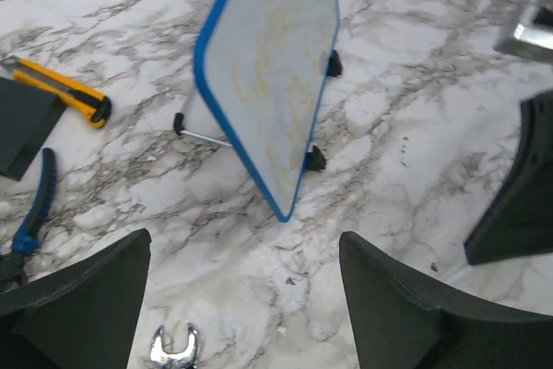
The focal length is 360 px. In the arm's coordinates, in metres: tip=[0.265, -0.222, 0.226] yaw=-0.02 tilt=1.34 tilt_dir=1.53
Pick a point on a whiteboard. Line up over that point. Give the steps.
Whiteboard: at (267, 37)
Going straight down, the gripper lands at: (232, 313)
Offset right in the picture ≈ 0.016 m
Offset up in the picture ≈ 0.169 m
Picture right, in the arm's axes = (cos(yaw), sin(yaw)) = (cos(-0.02), sin(-0.02)) = (1.000, -0.020)
Picture up, in the arm's axes = (-sin(yaw), cos(yaw)) = (0.020, 1.000)
Move = offset right · picture right + offset up · picture up = 0.016 · (1.000, -0.020) + 0.169 · (0.020, 1.000) = (0.019, 0.169) m
New position = tip + move = (0.265, -0.222) + (0.019, 0.169) = (0.284, -0.053) m
Distance to move = √(0.019² + 0.169²) = 0.170 m
Lined up before moving (within 0.02 m)? 0.170 ≥ 0.02, so no
